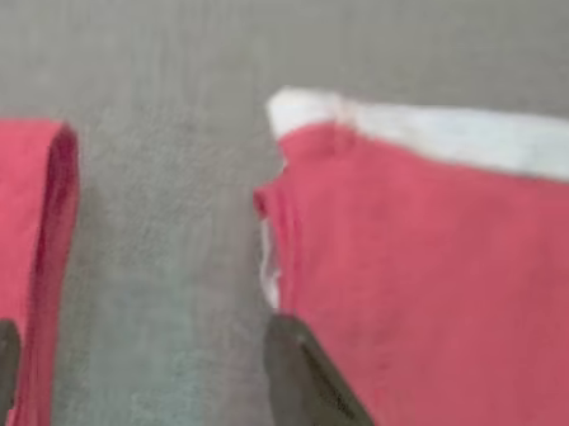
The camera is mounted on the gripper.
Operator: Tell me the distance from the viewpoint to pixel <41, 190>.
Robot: 13.6 cm
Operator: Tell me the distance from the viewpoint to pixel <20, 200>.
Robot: 13.3 cm
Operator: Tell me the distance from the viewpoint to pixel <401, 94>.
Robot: 21.7 cm
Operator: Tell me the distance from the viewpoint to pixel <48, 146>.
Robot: 14.3 cm
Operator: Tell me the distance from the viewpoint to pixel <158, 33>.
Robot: 20.7 cm
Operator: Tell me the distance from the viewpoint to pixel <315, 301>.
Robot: 12.6 cm
